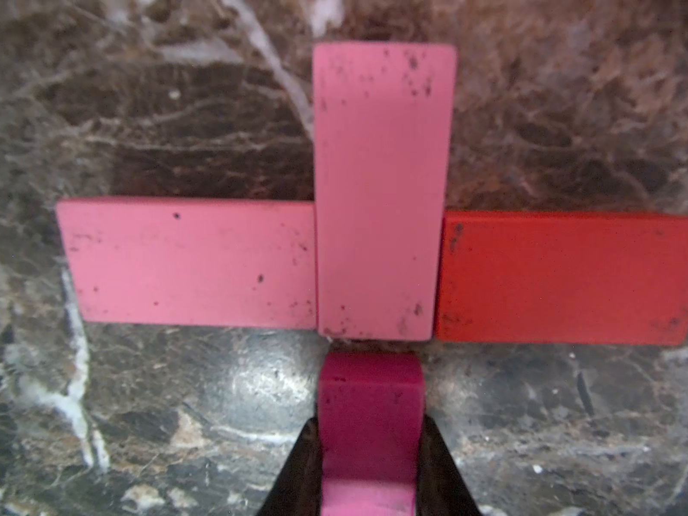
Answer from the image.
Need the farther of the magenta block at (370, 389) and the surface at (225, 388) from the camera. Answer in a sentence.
The more distant is the surface at (225, 388).
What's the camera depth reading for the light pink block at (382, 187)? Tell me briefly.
Roughly 0.063m.
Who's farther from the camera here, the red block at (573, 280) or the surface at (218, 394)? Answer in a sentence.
I think the surface at (218, 394).
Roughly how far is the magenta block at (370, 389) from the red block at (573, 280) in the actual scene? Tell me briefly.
Straight line: 0.056m.
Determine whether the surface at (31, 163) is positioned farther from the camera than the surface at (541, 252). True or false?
true
